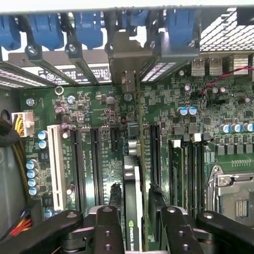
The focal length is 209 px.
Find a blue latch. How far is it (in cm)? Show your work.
Location: (44, 27)
Opposite edges: (33, 34), (60, 28)
Apparent size = √((60 − 33)² + (34 − 28)²) = 28 px
Real size ≈ 1.3 cm
Distance from the camera = focal length × real size / apparent size = 209 × 1.3 / 28 = 9.7 cm
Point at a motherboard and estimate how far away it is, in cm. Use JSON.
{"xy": [89, 111], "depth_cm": 21.7}
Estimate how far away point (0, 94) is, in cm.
18.8
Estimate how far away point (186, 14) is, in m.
0.09
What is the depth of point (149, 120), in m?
0.22
